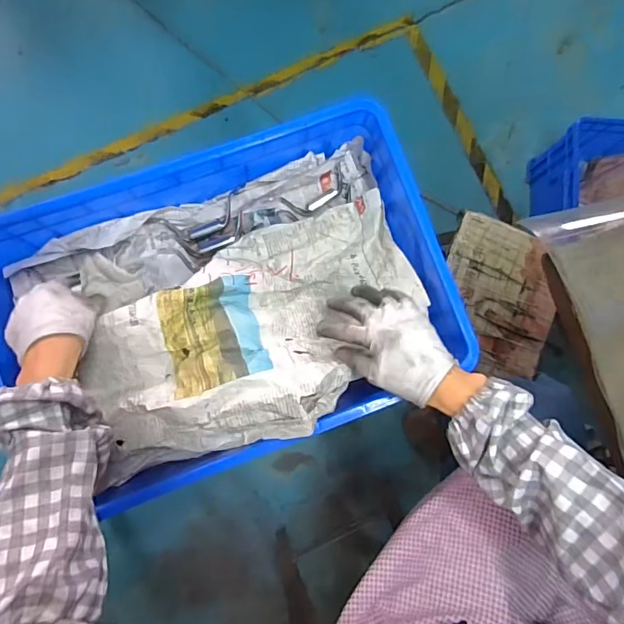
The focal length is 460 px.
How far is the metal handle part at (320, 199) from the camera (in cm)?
64.6
